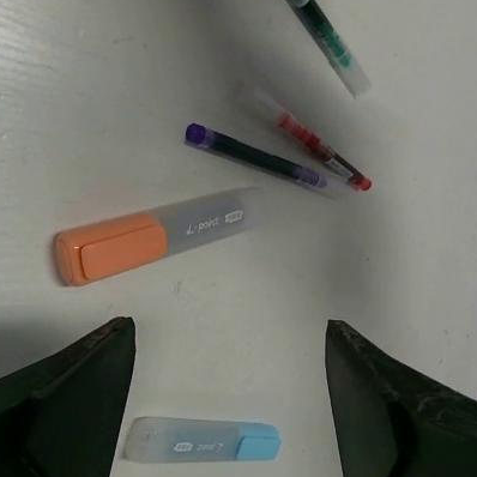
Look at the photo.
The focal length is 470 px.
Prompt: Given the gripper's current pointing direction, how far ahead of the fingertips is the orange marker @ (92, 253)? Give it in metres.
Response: 0.046 m

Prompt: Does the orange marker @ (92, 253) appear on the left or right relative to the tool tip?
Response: left

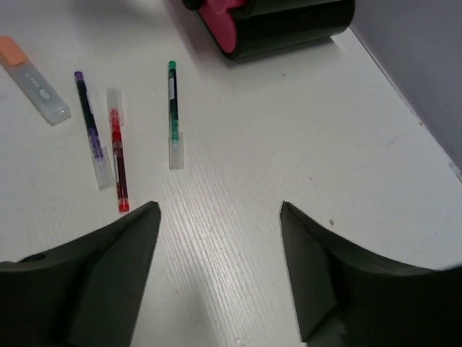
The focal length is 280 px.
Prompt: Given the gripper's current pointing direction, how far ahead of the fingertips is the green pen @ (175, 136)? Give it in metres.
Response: 0.146 m

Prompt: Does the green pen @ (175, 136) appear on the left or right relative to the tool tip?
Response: left

